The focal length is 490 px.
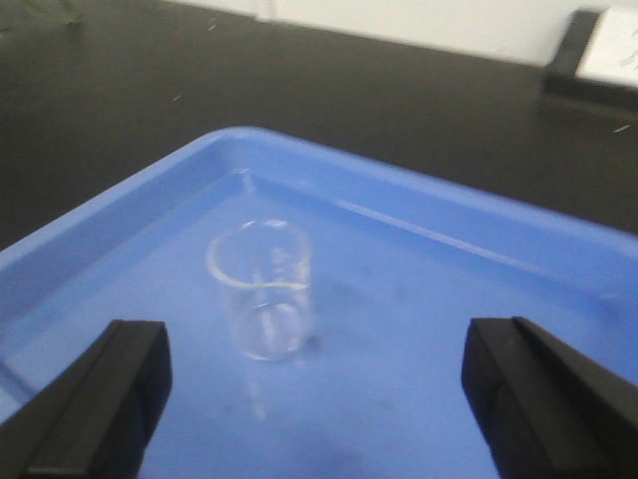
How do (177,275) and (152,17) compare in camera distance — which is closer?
(177,275)

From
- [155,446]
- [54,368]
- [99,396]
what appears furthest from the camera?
[54,368]

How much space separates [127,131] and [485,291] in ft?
1.148

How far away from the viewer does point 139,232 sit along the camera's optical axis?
339 mm

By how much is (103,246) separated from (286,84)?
0.999ft

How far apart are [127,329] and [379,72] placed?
527 millimetres

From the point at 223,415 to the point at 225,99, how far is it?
0.367 m

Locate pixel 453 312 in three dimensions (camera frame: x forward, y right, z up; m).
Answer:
(0.277, 0.076, -0.050)

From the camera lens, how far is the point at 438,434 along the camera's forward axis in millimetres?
222

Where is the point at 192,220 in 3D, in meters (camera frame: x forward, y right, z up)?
(0.351, -0.089, 0.002)

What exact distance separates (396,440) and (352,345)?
0.054m

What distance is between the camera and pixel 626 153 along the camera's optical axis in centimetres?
41.6

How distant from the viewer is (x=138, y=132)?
1.516 ft

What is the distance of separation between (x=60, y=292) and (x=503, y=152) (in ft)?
1.150

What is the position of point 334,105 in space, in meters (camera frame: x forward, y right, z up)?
(0.505, 0.017, 0.121)

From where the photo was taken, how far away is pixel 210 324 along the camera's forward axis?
0.274 meters

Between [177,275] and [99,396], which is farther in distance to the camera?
[177,275]

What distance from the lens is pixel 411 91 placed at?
52.9 cm

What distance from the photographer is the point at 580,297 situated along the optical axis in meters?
0.282

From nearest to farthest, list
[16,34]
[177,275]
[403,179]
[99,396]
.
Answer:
[99,396] → [177,275] → [403,179] → [16,34]

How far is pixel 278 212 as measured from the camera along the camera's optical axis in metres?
0.355

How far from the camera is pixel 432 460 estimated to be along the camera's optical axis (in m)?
0.213

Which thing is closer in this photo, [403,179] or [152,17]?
[403,179]
